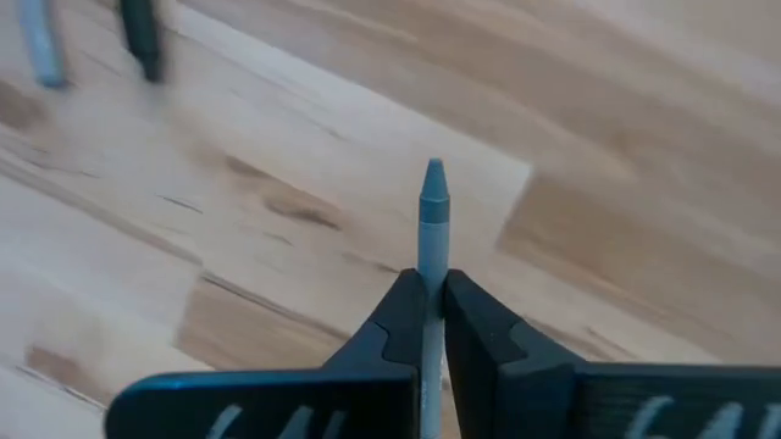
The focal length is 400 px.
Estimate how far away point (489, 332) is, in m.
0.071
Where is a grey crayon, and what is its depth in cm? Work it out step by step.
Position in the image: (44, 53)
Opposite edges: (27, 46), (57, 38)
Apparent span = sqrt((57 - 27)**2 + (46 - 38)**2) = 31 px
Real span ~ 1.2 cm
Depth = focal length * real span / apparent span = 400 * 1.2 / 31 = 15.5 cm
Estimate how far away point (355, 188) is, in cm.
14.9
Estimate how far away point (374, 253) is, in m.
0.151
